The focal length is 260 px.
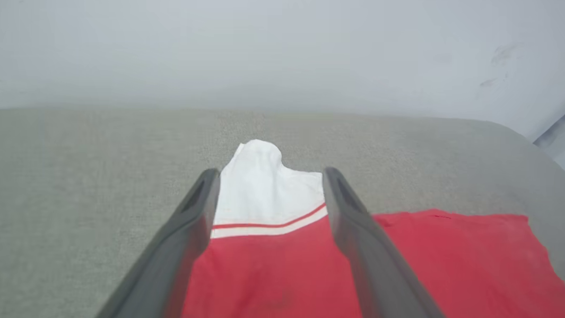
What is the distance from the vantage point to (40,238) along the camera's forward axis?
0.722 feet

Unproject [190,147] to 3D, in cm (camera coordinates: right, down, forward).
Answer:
(-12.0, -1.6, 33.7)

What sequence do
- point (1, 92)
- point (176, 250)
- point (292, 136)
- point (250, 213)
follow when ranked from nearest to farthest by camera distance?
point (176, 250) → point (250, 213) → point (292, 136) → point (1, 92)

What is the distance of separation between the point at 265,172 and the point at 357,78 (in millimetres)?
430

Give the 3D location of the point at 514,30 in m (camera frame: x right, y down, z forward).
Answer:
(0.553, -0.307, 0.602)

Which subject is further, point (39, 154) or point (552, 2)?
point (552, 2)

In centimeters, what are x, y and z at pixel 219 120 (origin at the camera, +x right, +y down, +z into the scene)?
(-9.6, -5.8, 39.1)

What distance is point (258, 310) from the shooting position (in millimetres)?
214

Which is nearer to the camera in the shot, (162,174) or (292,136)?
(162,174)

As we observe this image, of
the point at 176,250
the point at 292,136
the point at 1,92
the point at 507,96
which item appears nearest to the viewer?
the point at 176,250

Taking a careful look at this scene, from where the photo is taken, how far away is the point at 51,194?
251 millimetres

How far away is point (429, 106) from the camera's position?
0.732 metres

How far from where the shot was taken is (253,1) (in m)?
0.465

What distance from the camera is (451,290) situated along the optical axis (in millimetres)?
260

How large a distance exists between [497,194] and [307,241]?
12.73 inches

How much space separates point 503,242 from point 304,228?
25.9 cm

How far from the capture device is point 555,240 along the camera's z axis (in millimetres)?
348

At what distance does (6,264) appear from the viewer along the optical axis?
200 millimetres

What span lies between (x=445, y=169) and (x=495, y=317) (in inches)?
8.39

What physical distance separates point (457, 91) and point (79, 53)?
2.936 ft

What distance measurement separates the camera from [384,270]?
0.064 meters

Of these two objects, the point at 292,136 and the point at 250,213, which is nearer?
the point at 250,213

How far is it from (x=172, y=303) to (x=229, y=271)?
7.22 inches
